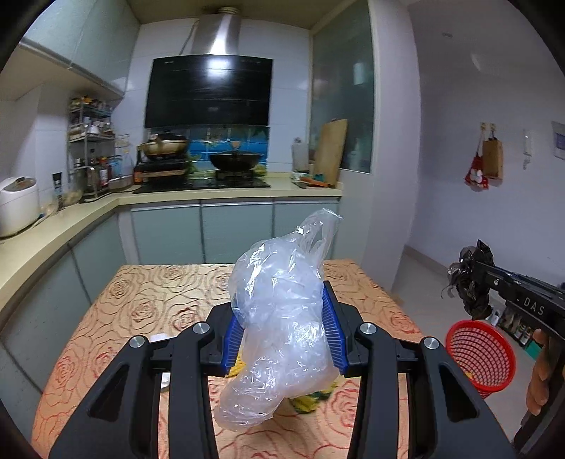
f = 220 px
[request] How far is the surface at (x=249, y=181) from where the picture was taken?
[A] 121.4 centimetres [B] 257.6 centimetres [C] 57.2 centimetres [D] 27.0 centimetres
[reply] A
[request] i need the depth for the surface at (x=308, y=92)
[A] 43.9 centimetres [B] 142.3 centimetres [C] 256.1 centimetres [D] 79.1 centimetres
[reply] B
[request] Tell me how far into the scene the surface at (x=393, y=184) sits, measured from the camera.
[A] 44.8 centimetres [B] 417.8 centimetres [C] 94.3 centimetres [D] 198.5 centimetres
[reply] C
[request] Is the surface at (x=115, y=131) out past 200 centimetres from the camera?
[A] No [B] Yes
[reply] A
